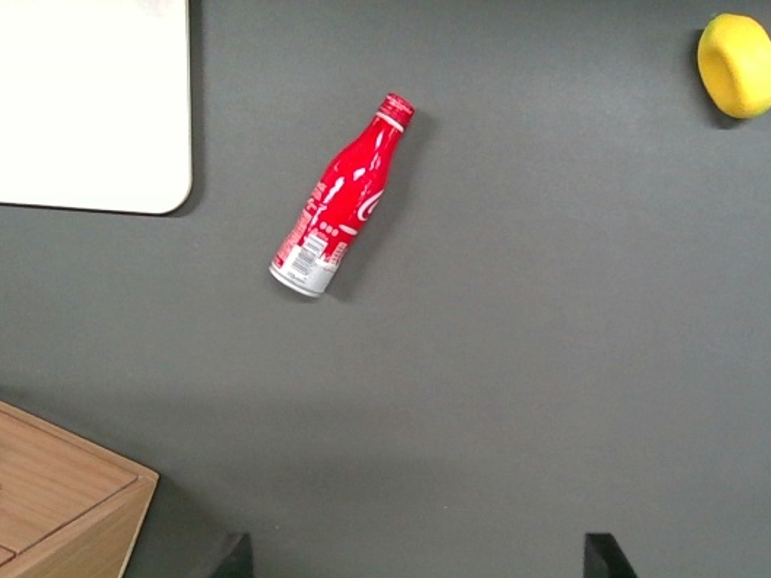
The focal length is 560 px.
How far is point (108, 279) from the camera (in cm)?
54.6
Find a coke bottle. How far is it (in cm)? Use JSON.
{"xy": [342, 197], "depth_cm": 47.8}
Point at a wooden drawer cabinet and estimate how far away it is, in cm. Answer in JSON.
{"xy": [40, 511], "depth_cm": 45.9}
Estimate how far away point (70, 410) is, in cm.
57.1
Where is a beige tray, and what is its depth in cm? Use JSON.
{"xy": [79, 102], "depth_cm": 51.6}
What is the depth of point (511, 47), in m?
0.496
